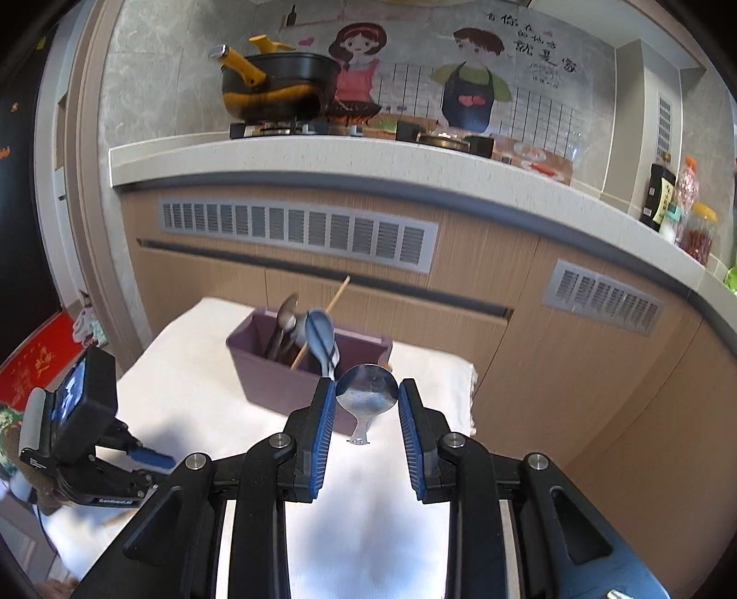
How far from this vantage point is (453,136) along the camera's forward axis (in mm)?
741

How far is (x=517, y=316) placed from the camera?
41.6cm

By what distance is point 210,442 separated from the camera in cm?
29.5

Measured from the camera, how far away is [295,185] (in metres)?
0.397

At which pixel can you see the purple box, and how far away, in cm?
[285,383], 30.3 cm

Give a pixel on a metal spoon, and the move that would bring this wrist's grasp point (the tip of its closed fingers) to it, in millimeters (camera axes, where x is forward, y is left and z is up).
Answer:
(366,391), offset (4, 1, -1)

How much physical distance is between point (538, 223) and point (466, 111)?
24.28 inches

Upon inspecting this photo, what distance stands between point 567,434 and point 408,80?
3.636 ft

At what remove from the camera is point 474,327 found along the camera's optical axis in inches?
17.62

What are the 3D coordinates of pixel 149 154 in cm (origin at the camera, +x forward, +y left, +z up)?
(52.1, 60.7, 44.5)

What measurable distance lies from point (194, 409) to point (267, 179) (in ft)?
1.201

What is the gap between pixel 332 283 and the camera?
18.81 inches

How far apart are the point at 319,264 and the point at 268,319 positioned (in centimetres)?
14.4

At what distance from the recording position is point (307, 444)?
7.4 centimetres

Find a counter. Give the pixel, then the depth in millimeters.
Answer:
(323, 161), 346 millimeters

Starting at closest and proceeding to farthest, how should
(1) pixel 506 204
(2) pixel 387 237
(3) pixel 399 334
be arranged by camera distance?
1. (1) pixel 506 204
2. (2) pixel 387 237
3. (3) pixel 399 334

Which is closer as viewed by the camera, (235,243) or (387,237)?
(387,237)

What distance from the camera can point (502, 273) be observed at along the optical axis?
38.9cm

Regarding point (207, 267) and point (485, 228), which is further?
point (207, 267)

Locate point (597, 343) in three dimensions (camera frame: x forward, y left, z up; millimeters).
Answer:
(394, -423, -56)

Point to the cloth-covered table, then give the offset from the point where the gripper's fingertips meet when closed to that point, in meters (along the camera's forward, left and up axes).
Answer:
[415, 369], offset (0.311, -0.075, -0.052)
